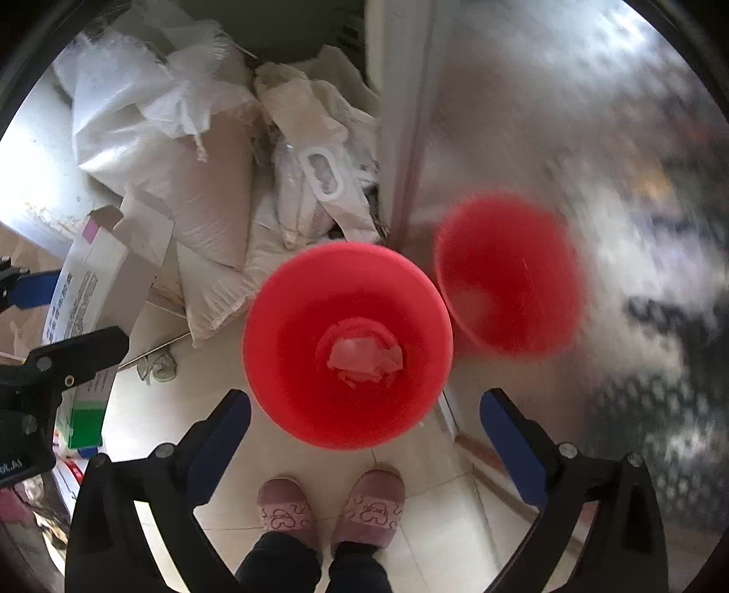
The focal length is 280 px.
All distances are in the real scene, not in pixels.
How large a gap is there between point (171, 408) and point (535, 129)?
2.380ft

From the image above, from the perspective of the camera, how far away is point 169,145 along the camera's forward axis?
183mm

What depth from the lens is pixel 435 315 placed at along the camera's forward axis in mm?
294

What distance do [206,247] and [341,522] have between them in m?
0.52

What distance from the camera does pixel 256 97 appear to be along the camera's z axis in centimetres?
21.5

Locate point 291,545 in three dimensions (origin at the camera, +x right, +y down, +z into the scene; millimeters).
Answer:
(-130, 404, 341)

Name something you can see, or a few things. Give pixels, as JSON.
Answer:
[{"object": "box", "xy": [87, 292]}]

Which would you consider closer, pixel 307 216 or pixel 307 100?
pixel 307 100

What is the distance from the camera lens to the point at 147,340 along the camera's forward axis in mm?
516

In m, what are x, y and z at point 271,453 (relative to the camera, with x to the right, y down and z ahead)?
(-0.189, 0.281, 0.478)

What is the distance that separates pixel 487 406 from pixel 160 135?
1.062 feet

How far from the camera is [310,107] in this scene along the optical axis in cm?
23.3

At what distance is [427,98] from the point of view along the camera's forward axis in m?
0.14

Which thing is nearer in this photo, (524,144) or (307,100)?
(524,144)

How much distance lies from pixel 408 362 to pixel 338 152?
32.9 centimetres

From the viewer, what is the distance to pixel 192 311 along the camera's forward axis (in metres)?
0.39

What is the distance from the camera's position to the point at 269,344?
1.069 feet
